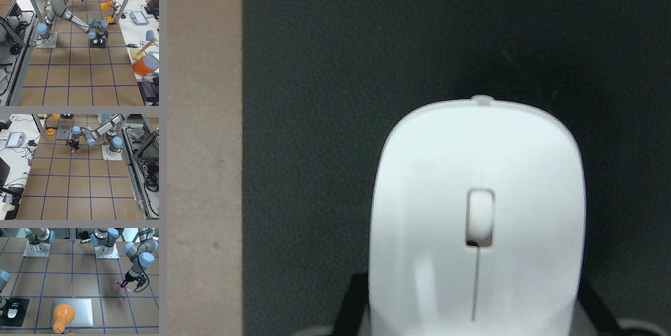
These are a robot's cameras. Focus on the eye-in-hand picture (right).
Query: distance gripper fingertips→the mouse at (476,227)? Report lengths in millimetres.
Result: 37 millimetres, roughly.
